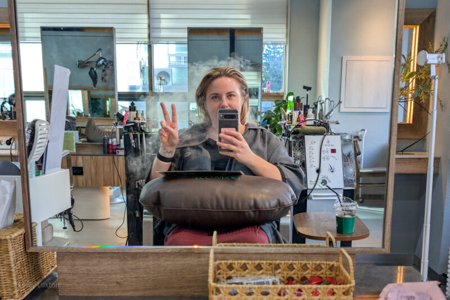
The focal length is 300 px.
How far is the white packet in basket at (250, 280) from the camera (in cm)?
78.0
